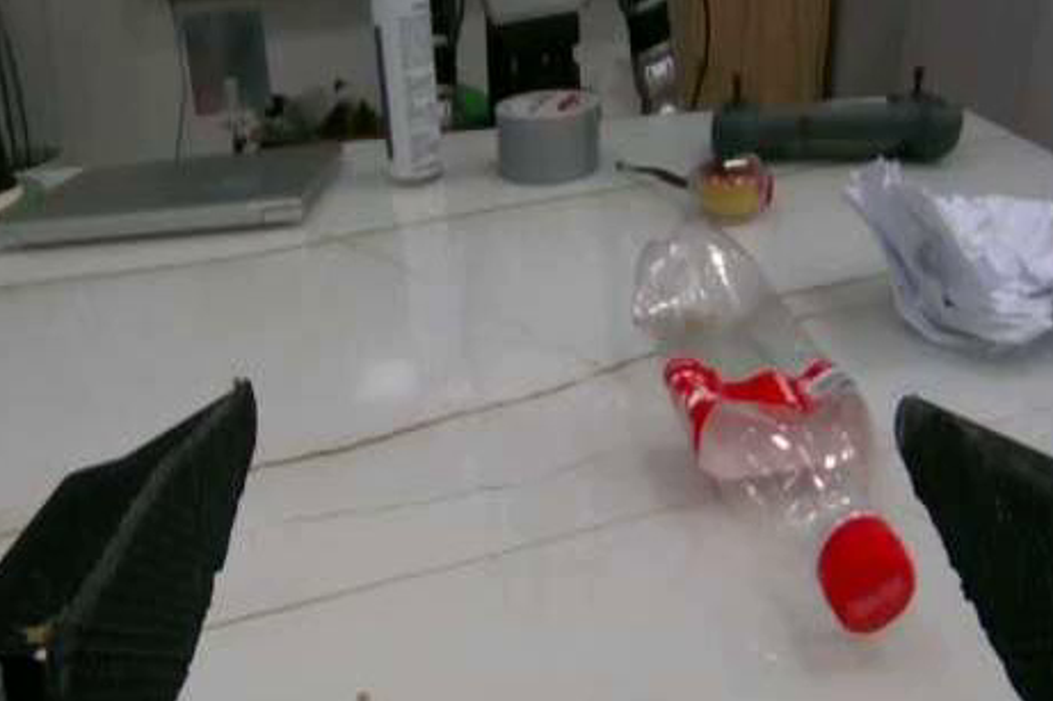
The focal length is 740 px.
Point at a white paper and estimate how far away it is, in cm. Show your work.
Pixel: (983, 256)
Edges: (966, 349), (1003, 194)
Apparent size = sqrt((1003 - 966)**2 + (349 - 194)**2) = 159 px
True size ~ 9.5 cm
Distance from the camera = focal length * true size / apparent size = 740 * 9.5 / 159 = 44.2 cm
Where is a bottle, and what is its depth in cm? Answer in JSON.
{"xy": [766, 419], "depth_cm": 31.8}
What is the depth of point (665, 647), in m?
0.274
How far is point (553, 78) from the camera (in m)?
0.953
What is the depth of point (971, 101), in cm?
109.6
